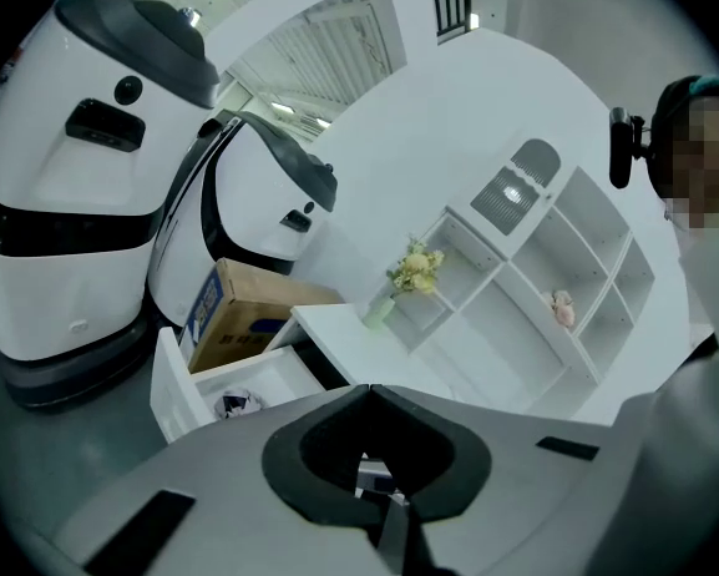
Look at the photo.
the spot at (x=313, y=131) camera depth: 398 centimetres
estimated 3D distance, the spot at (x=482, y=201) to the spot at (x=404, y=382): 71 centimetres
the spot at (x=482, y=201) camera range: 61 centimetres
the spot at (x=522, y=277) z distance from camera: 56 centimetres
the spot at (x=423, y=282)/the spot at (x=314, y=196) closer to camera: The spot at (x=423, y=282)
the spot at (x=445, y=139) distance to camera: 92 centimetres
3D dist the spot at (x=522, y=277) to the spot at (x=314, y=196): 86 centimetres
the spot at (x=404, y=382) camera depth: 50 centimetres
